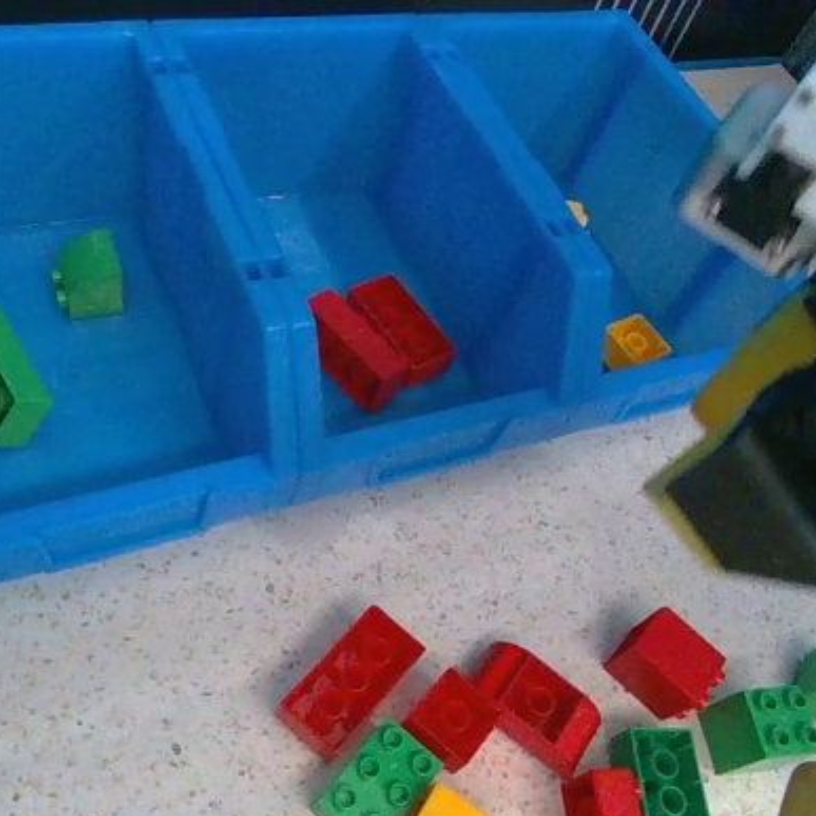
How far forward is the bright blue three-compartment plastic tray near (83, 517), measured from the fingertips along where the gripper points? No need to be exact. 9 inches
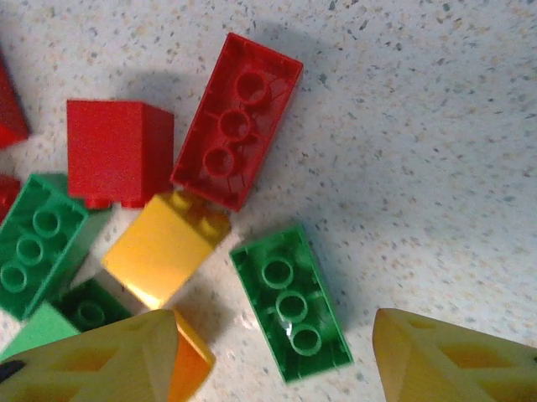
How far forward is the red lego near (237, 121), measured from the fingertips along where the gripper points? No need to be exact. 3 inches
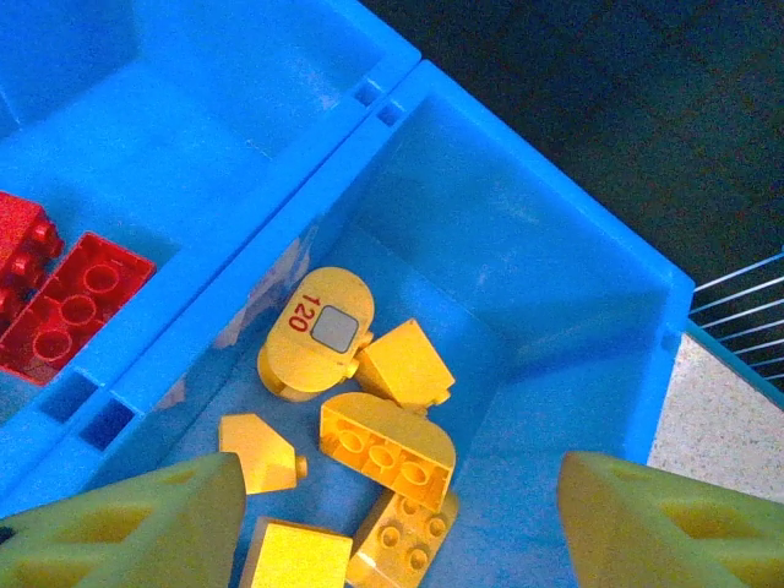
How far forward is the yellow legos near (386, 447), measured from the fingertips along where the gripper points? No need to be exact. 4 inches
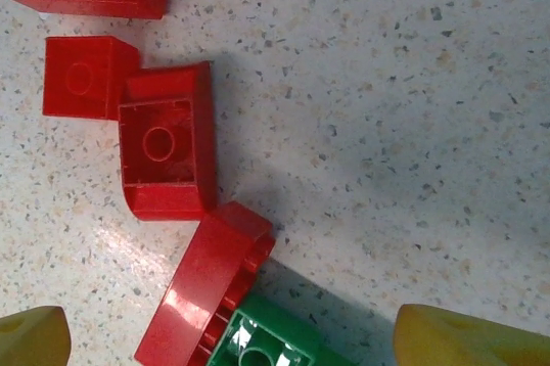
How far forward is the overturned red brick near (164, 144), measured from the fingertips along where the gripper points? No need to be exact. 3 inches
